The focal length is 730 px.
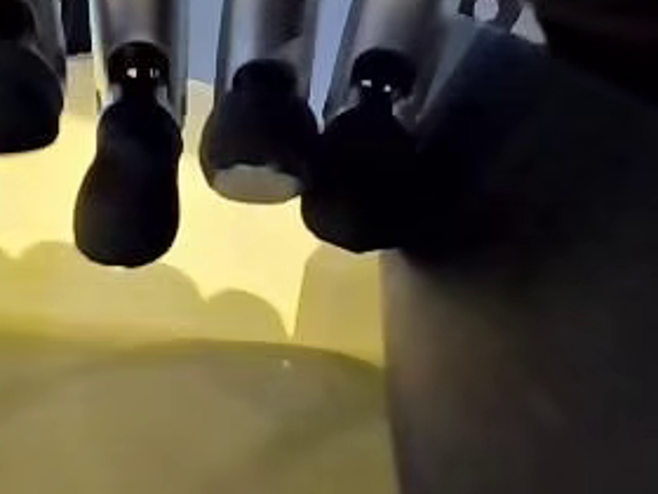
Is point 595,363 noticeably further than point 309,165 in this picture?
No

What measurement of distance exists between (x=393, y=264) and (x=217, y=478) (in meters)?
0.045

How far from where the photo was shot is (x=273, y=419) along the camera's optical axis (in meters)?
0.136

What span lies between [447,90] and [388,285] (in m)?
0.033

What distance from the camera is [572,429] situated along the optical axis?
7.0cm

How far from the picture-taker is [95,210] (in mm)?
114

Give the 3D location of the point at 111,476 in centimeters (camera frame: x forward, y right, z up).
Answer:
(11.2, -3.5, -3.7)

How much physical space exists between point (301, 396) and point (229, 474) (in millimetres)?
28

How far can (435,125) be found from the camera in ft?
0.368

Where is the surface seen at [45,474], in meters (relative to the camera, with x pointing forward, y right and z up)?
(0.108, -0.044, -0.036)

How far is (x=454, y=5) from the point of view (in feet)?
0.331

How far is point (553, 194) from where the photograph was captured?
0.082m

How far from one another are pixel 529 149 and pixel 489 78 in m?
0.017

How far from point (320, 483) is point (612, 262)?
66mm

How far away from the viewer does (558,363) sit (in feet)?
0.243

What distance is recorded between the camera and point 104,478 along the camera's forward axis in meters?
0.111

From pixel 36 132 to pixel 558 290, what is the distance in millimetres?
78

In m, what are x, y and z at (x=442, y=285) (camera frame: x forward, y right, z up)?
(0.103, 0.015, -0.005)

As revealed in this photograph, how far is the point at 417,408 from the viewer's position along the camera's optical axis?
0.099m
